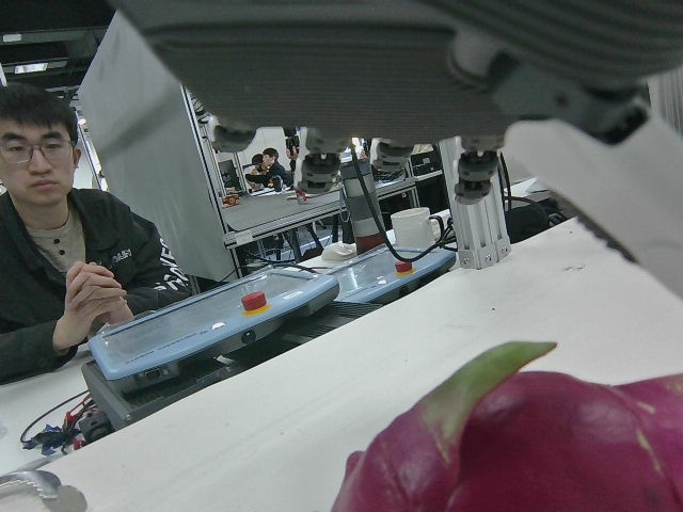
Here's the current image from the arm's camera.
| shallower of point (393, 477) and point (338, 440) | Point (393, 477). |
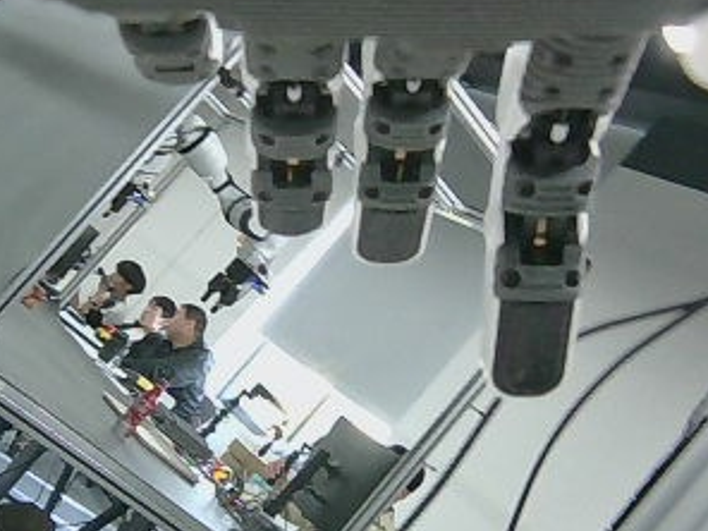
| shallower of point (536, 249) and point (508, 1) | Point (508, 1). |
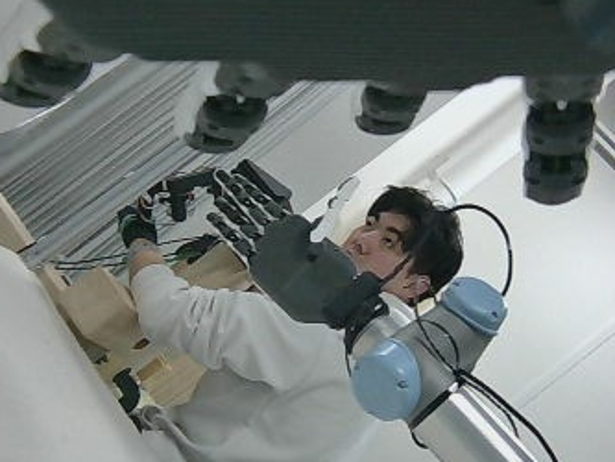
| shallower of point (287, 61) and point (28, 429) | Point (287, 61). |
